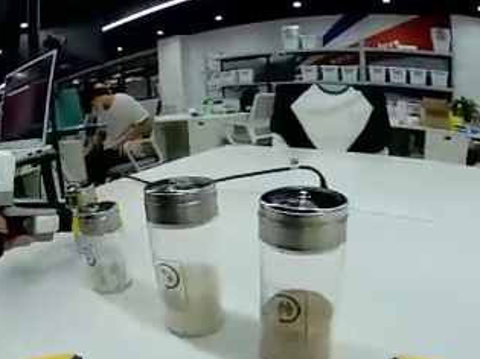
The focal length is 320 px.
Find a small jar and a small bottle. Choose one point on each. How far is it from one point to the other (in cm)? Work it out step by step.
Small jar: at (300, 218), depth ≈ 16.6 cm
Small bottle: at (101, 224), depth ≈ 28.7 cm
Gap across the image ≈ 16.1 cm
Depth gap = 28.7 − 16.6 = 12.1 cm
Straight-line distance = √(gap across the image² + depth gap²) = √(16.1² + 12.1²) = 20.1 cm
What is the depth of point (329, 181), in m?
0.694
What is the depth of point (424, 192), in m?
0.590
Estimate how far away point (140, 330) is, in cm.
25.7
